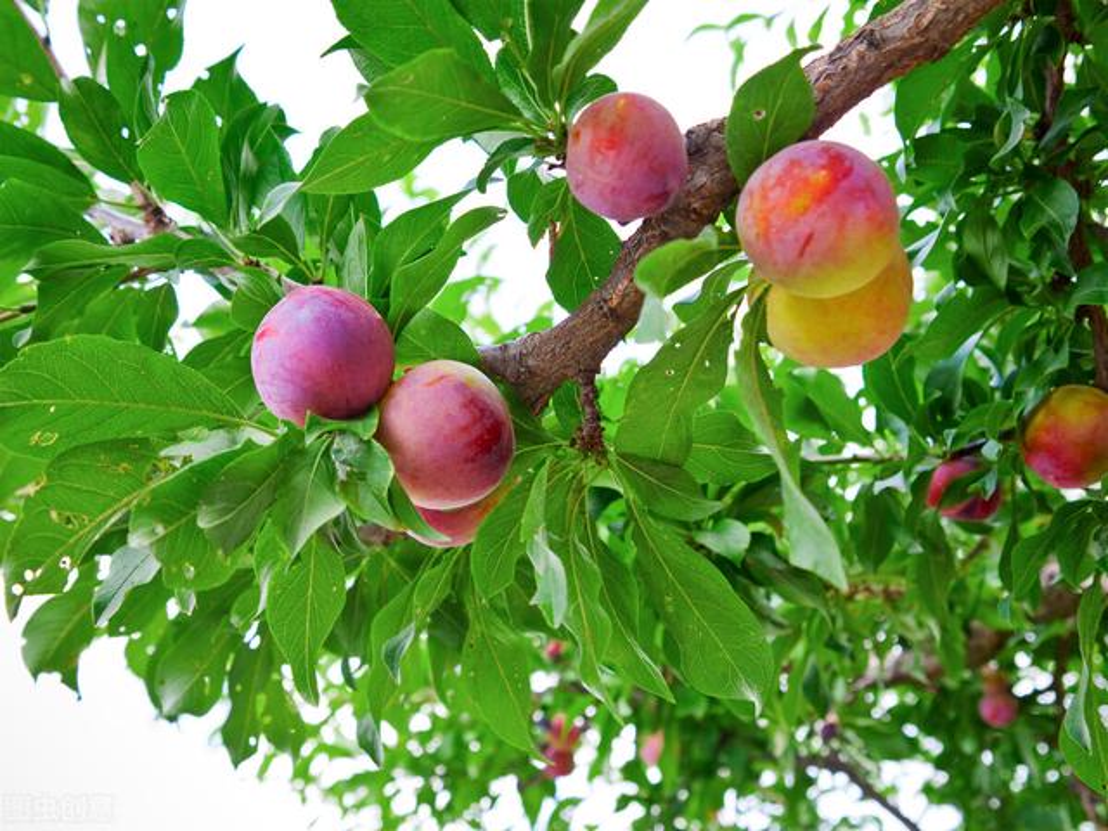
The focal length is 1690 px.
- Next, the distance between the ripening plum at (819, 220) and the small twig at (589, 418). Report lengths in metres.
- The distance is about 0.141 m.
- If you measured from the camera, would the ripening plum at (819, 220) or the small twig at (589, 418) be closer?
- Should be the ripening plum.
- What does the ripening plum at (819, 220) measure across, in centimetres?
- Close to 4.8 cm.
